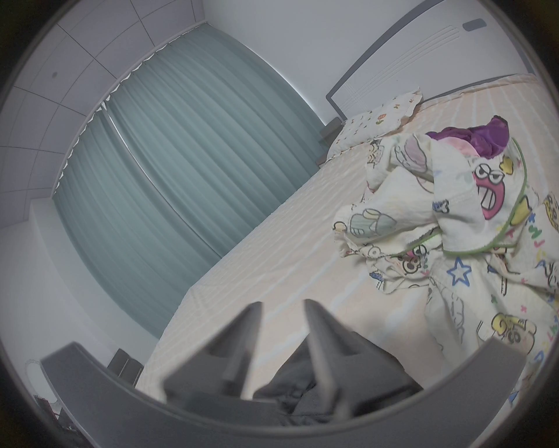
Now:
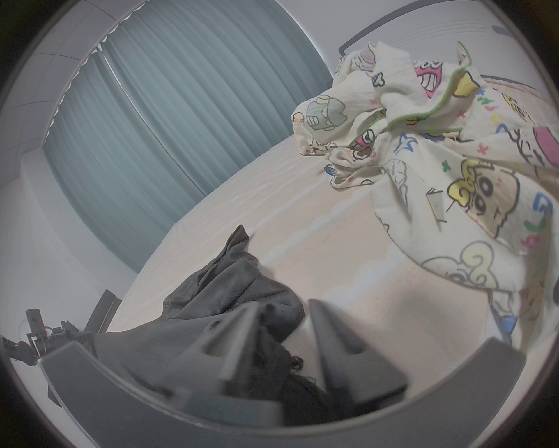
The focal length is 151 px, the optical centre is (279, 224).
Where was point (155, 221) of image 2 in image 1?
[170, 283]
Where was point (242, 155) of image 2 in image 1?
[252, 213]
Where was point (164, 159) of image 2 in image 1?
[176, 223]
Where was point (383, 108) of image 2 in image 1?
[439, 228]
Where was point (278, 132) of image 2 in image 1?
[282, 186]
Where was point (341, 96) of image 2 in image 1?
[393, 213]
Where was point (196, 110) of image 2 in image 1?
[202, 174]
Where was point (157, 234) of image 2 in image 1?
[172, 296]
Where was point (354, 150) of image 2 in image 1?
[403, 261]
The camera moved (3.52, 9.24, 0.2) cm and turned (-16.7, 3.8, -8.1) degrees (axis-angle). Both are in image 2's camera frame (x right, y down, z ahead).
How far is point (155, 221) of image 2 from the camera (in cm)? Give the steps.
In image 1: (170, 283)
Lens distortion: too large to triangulate
Depth ≈ 139.0 cm
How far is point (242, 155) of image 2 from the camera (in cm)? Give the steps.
In image 1: (252, 213)
Lens distortion: small
With the camera's turn undone = (252, 213) rotated by (16.7, -3.8, 8.1) degrees = (244, 161)
Parallax in y = 161 − 155 = 6 px, too small to triangulate
Depth ≈ 128.6 cm
